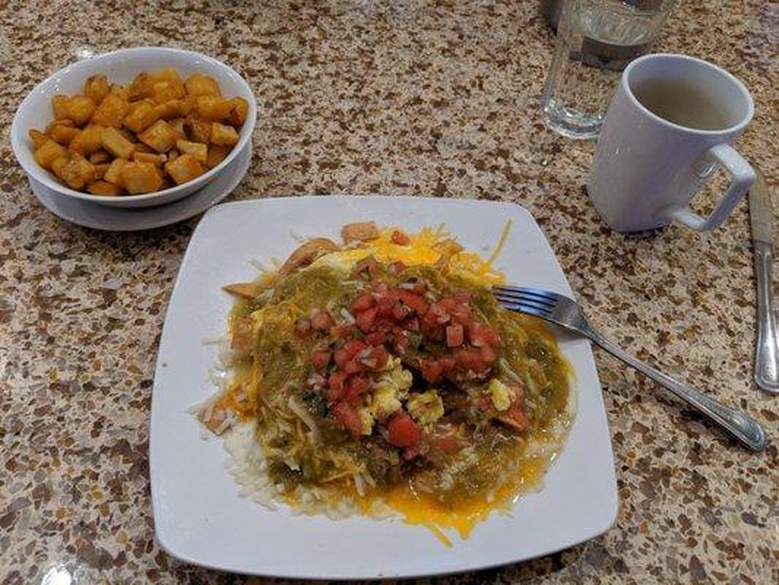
**Question:** What's the end-to-end length of the metal fork? Answer in m. Leave out the unit.
**Answer:** 0.192

**Question:** Width across the white square plate, please. Answer in m. Leave out the unit.
**Answer:** 0.259

**Question:** What is the distance between the camera and the metal fork? Answer in m. Leave out the unit.
**Answer:** 0.647

